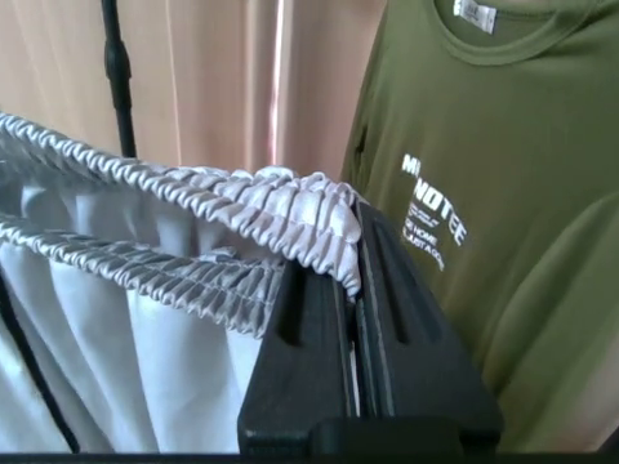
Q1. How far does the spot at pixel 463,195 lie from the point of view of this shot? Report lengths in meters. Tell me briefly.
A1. It's 0.342 meters away.

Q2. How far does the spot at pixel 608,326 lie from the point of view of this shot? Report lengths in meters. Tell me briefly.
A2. It's 0.207 meters away.

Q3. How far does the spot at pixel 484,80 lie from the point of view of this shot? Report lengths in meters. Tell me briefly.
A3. It's 0.307 meters away.

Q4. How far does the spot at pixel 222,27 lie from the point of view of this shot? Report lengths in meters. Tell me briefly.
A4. It's 0.721 meters away.

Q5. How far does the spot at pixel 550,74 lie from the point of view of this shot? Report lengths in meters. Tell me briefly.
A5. It's 0.242 meters away.

